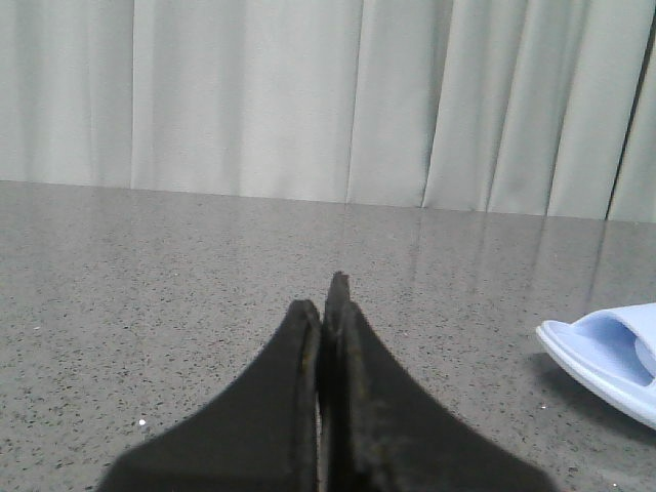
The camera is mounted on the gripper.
**What's the camera's distance to the spot at (541, 447)?**
26.5 cm

**Between the spot at (494, 77) and the spot at (452, 409), which is nearer the lens?**
The spot at (452, 409)

**How much distance separates the camera from the spot at (172, 305)?**
39.0 cm

